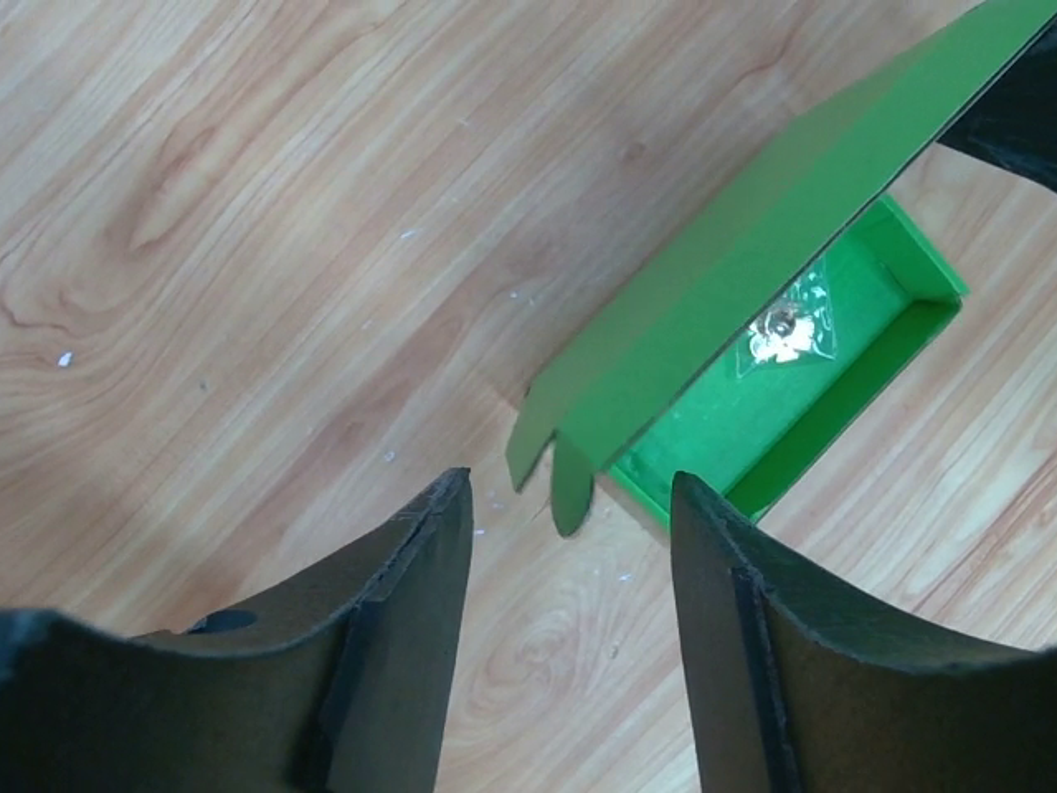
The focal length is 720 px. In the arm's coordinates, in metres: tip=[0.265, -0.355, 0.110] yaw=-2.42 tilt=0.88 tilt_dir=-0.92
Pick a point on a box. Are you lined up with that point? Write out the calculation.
Box: pixel (628, 372)
Where the gripper would land if lowered vertically: (546, 449)
Offset right in the picture ≈ 0.011 m
Offset up in the picture ≈ 0.023 m
Picture right, in the arm's axes = (cos(yaw), sin(yaw)) = (cos(-2.42), sin(-2.42)) = (-0.751, -0.661)
Picture up, in the arm's axes = (-sin(yaw), cos(yaw)) = (0.661, -0.751)
Move = offset right × picture right + offset up × picture up = 0.011 × (-0.751, -0.661) + 0.023 × (0.661, -0.751) = (0.007, -0.025) m
New position = tip + move = (0.265, -0.355) + (0.007, -0.025) = (0.272, -0.380) m
Length of the move = √(0.007² + (-0.025)²) = 0.026 m
Lined up (within 0.02 m)? 0.026 ≥ 0.02, so no
